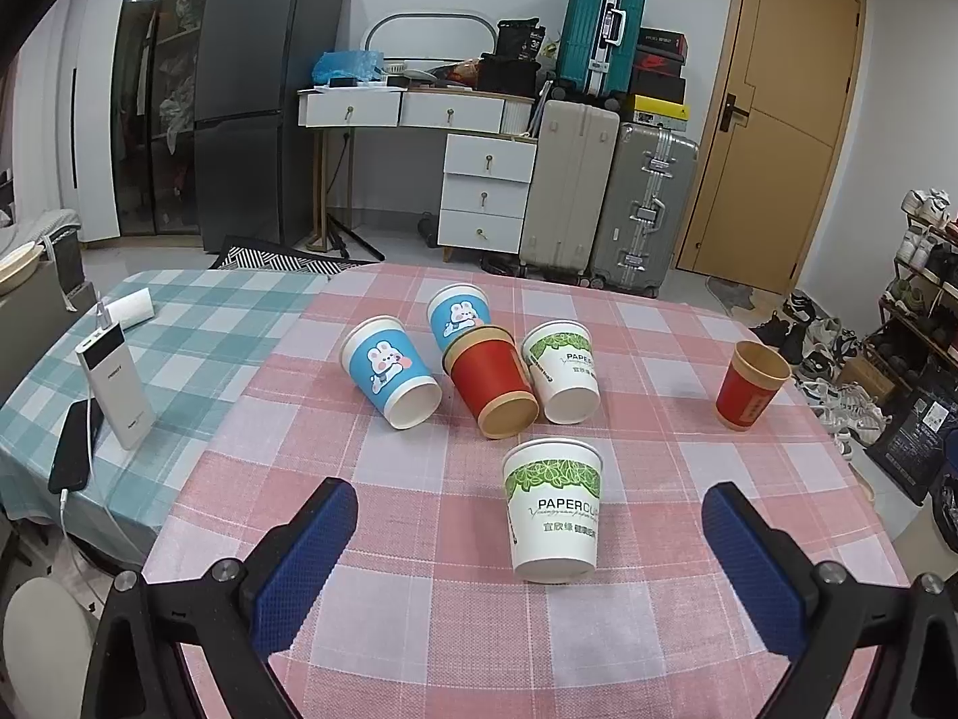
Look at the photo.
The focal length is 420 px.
I'm wondering whether the red cup at (481, 362) is less wide than 10 centimeters. Answer in JSON. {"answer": true}
Whats the length of the red cup at (481, 362)
Give it in centimetres. Answer in JSON. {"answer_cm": 10.2}
Depth reading at the red cup at (481, 362)? Give it in centimetres. Answer in JSON. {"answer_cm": 36.5}
